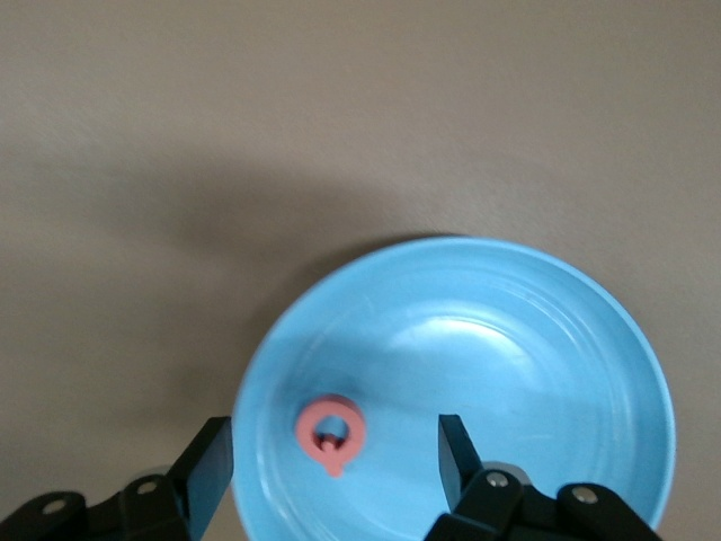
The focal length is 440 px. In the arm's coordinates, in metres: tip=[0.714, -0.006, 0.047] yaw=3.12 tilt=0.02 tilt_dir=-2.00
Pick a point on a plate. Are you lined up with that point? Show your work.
Plate: pixel (542, 371)
Where the gripper would land: (338, 389)
Error right in the picture ≈ 0.096 m
Error up in the picture ≈ 0.008 m
Picture right, in the arm's axes = (cos(yaw), sin(yaw)) = (cos(3.12), sin(3.12)) = (-1.000, 0.022)
Picture up, in the arm's axes = (-sin(yaw), cos(yaw)) = (-0.022, -1.000)
Move = error right × picture right + error up × picture up = 0.096 × (-1.000, 0.022) + 0.008 × (-0.022, -1.000) = (-0.096, -0.006) m
Goal = tip + move = (0.714, -0.006) + (-0.096, -0.006) = (0.618, -0.012) m
Length of the move = √((-0.096)² + (-0.006)²) = 0.096 m
Lined up (within 0.02 m)? 0.096 ≥ 0.02, so no
